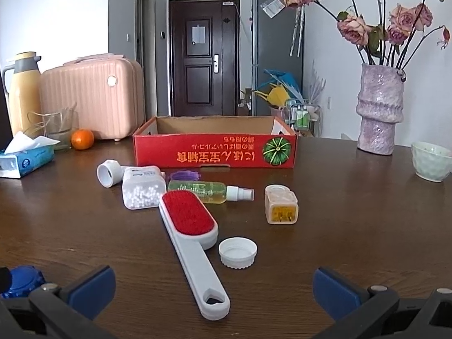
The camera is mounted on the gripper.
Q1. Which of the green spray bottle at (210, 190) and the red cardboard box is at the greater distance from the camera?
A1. The red cardboard box

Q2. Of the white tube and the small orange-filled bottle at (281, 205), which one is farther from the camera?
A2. The white tube

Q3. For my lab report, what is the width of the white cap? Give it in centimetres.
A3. 4.1 centimetres

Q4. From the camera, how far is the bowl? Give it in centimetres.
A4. 53.4 centimetres

